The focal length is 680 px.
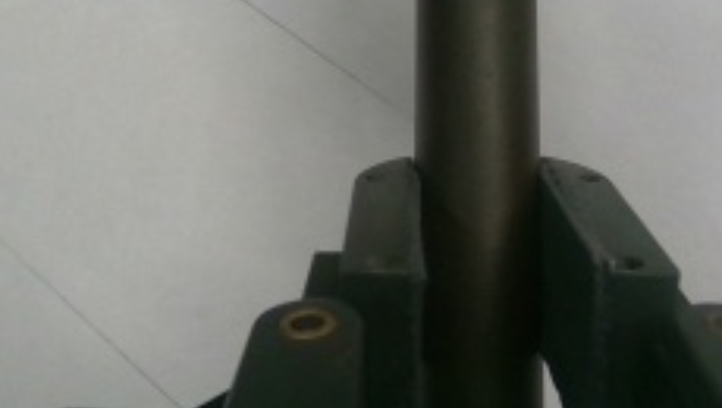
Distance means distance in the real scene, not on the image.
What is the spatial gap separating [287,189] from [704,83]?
0.120 metres

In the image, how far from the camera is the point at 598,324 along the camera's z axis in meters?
0.069

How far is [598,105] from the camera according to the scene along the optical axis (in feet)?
0.605

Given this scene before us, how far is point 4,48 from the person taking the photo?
0.201m

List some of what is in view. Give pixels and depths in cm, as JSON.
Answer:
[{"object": "black comb", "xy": [478, 45], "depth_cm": 8.2}]

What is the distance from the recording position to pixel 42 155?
0.188 metres

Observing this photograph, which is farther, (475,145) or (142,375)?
(142,375)

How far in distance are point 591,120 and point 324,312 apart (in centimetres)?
13.6

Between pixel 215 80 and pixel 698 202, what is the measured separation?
13.5cm

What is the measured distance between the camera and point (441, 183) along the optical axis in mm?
81

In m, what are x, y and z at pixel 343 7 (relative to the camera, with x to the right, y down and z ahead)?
(-0.005, -0.058, 0.200)

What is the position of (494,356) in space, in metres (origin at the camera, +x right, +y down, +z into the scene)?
(0.016, 0.018, 0.080)

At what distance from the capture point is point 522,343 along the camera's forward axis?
0.081 m

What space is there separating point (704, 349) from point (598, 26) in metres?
0.150

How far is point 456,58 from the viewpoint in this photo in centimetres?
8.2

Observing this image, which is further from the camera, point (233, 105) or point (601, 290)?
point (233, 105)

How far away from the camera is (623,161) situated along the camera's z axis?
0.583 feet
